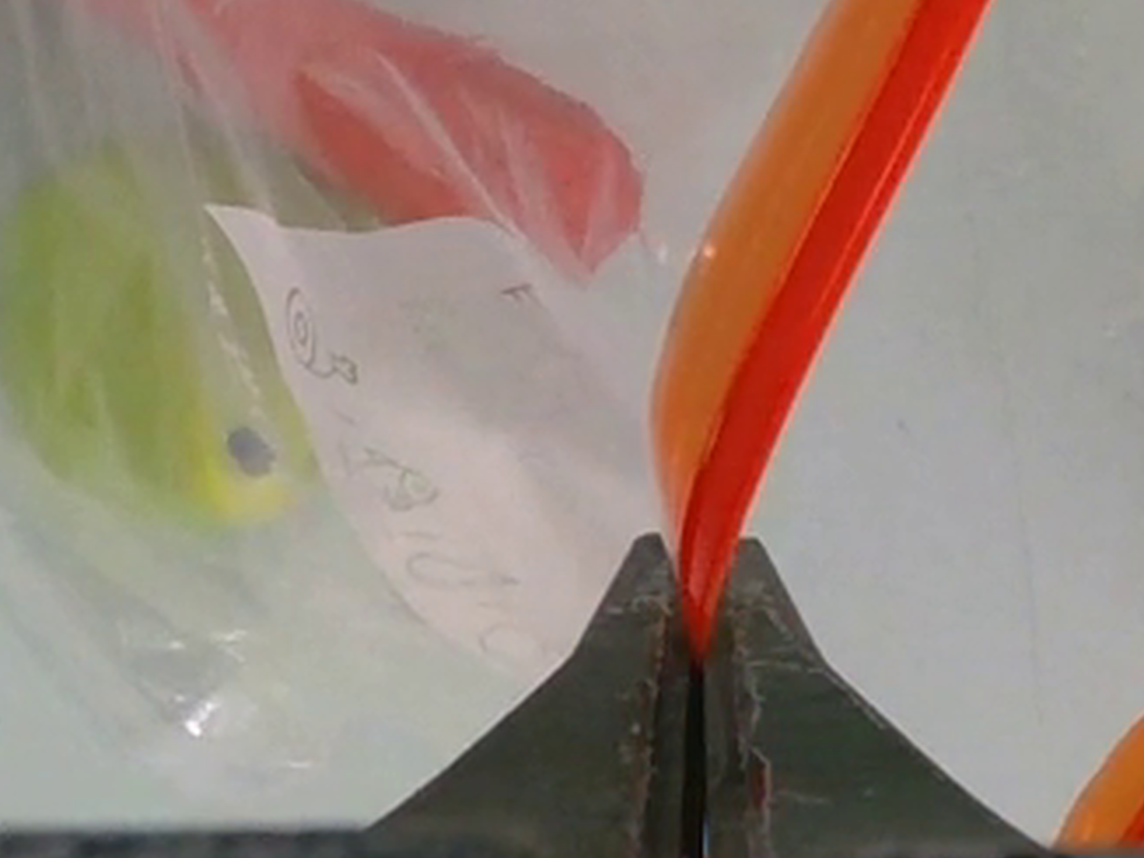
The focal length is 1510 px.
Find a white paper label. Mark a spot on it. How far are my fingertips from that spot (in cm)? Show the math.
Where the fingertips would meet: at (704, 574), depth ≈ 14.9 cm
White paper label: at (467, 404), depth ≈ 32.6 cm
Forward = object depth - fingertip depth = 32.6 - 14.9 = 17.7 cm
Right of the fingertips ≈ -5.3 cm
Down from the fingertips ≈ -1.4 cm
Straight-line distance = √(forward² + right² + down²) = √(17.7² + (-5.3)² + (-1.4)²) = 18.5 cm
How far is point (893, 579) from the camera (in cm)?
37.8
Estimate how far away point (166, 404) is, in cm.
30.1
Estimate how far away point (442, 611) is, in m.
0.330
